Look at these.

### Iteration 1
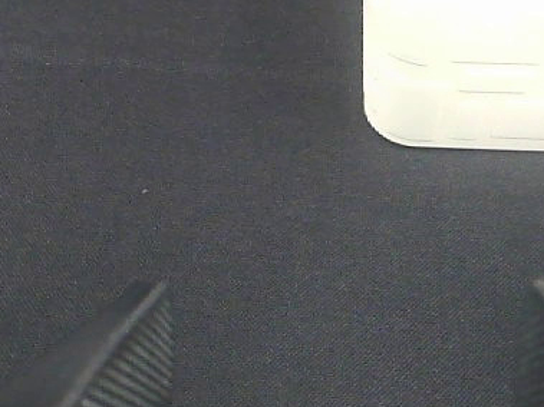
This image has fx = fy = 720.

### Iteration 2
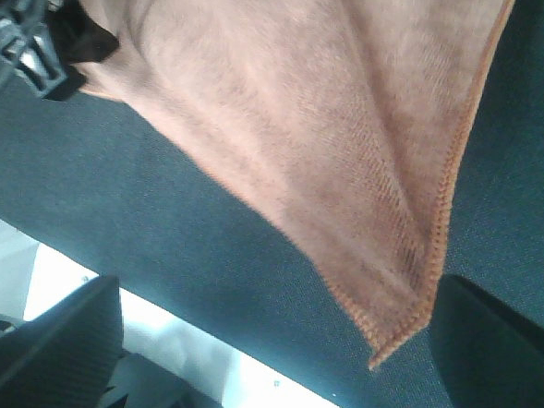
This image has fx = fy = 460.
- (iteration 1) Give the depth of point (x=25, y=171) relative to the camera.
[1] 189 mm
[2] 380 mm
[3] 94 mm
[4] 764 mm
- 2
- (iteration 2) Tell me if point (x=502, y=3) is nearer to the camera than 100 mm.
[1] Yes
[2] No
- 2
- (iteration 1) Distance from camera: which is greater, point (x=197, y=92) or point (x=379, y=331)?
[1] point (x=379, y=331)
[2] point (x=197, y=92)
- 2
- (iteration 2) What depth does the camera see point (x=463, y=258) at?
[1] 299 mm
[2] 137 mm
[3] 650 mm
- 1
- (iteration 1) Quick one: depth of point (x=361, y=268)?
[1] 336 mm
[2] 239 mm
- 1
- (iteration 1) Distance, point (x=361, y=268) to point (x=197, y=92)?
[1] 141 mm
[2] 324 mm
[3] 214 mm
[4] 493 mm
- 1
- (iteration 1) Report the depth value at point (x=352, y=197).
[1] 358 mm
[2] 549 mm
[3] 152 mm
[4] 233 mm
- 1
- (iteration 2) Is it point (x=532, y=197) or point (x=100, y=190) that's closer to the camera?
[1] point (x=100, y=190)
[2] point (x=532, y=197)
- 2
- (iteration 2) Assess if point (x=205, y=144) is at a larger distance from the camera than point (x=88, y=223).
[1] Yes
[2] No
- 2
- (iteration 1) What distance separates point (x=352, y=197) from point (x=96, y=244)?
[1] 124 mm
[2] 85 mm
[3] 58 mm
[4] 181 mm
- 1
